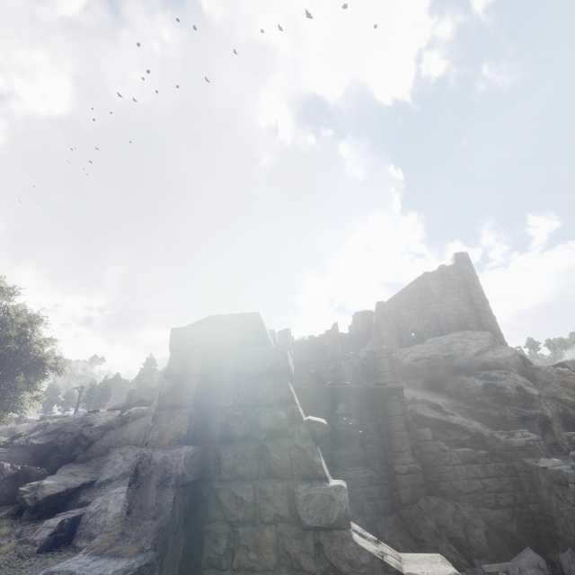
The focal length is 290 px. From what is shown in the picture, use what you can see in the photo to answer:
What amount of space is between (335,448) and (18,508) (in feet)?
57.6

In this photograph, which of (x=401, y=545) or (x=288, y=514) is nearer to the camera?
(x=288, y=514)

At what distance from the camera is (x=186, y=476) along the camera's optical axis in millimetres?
3715

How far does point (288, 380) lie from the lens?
4.83 m

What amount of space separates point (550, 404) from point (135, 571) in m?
21.0

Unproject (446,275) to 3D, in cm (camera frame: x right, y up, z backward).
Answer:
(1649, 126, -2989)

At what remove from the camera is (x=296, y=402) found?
14.5 ft

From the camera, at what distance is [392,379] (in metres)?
13.1

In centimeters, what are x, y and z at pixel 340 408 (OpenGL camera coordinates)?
(307, -693, -1648)

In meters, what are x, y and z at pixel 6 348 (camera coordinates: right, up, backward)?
(-17.70, -3.82, -18.12)

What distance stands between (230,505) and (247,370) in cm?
178

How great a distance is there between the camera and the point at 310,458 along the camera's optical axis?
13.1ft

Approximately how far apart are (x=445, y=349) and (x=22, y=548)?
83.3ft

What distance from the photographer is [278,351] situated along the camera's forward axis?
4691mm

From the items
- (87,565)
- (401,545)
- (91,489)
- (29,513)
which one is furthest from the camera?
(91,489)

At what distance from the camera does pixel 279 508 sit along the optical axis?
150 inches

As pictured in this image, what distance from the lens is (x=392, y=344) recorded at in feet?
87.6

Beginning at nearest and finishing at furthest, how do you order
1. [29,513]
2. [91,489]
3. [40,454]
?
[29,513], [91,489], [40,454]

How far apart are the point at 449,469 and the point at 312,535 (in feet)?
36.1

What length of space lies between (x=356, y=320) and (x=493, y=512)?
1264 inches

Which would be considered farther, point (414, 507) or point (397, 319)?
point (397, 319)

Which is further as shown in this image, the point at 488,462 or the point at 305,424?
the point at 488,462

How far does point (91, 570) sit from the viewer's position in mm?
2553
